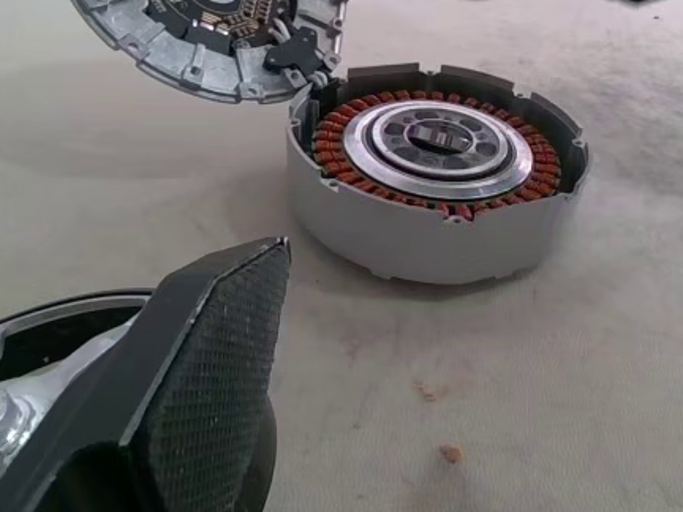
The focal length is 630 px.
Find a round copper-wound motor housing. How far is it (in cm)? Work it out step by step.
Position in the image: (441, 176)
Opposite edges: (288, 174), (585, 174)
Apparent size = 585 - 288 = 297 px
True size ≈ 8.6 cm
Depth = focal length * true size / apparent size = 630 * 8.6 / 297 = 18.2 cm
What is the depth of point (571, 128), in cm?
19.2
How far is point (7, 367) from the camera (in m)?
0.11
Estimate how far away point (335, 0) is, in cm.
19.1
